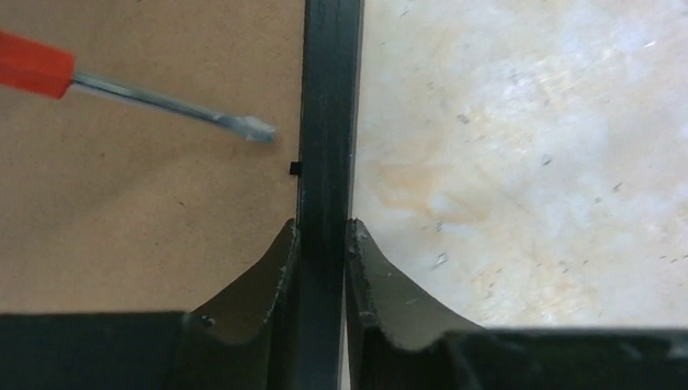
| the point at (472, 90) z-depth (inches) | 5.8 |
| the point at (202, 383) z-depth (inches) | 1.6 |
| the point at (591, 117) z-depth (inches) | 5.7 |
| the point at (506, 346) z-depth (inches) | 1.3 |
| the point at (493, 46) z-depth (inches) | 5.7 |
